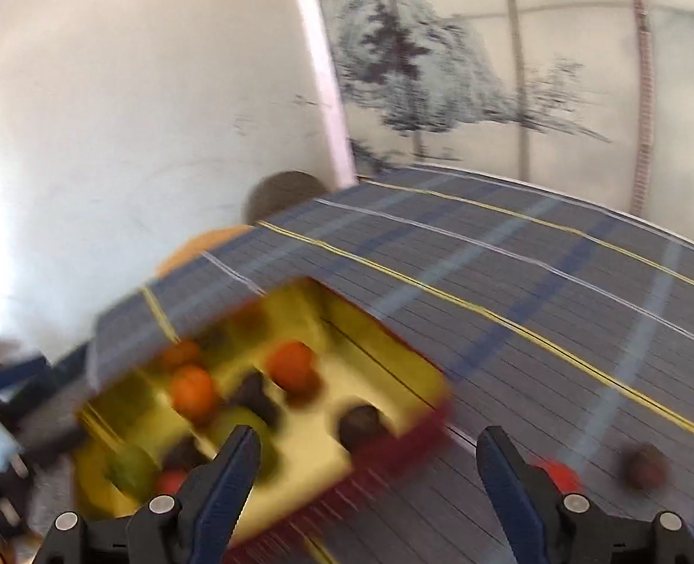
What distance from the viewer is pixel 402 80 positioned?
51.40 inches

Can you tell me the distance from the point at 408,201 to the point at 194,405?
1.417 feet

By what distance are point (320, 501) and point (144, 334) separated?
334 mm

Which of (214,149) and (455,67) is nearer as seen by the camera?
(455,67)

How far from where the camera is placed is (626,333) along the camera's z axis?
0.236 m

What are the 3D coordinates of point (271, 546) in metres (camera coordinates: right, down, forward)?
(-0.040, 0.127, 0.140)

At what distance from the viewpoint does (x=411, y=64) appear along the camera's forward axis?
1230 mm

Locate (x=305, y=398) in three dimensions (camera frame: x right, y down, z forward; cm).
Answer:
(-3.1, 8.5, 25.4)

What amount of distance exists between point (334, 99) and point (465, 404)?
181.2 centimetres

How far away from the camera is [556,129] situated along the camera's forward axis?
2.796ft

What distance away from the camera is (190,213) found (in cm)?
159.0

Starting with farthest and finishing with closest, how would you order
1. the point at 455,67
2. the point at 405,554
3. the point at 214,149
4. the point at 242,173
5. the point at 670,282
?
the point at 242,173
the point at 214,149
the point at 455,67
the point at 670,282
the point at 405,554

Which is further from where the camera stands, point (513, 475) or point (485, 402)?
point (485, 402)

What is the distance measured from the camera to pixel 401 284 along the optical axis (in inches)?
14.05

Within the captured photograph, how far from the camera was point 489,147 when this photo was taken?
1152mm

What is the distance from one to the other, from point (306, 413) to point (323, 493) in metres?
0.099

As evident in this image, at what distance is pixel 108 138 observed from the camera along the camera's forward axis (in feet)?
4.045

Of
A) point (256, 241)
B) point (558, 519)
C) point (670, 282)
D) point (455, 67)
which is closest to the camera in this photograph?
point (558, 519)

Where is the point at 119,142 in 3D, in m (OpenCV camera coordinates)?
(-0.993, -0.649, 1.274)

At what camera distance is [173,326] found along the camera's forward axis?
0.381 m

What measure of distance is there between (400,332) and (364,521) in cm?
16.1

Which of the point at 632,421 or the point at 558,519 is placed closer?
the point at 558,519

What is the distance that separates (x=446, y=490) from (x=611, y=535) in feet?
0.466
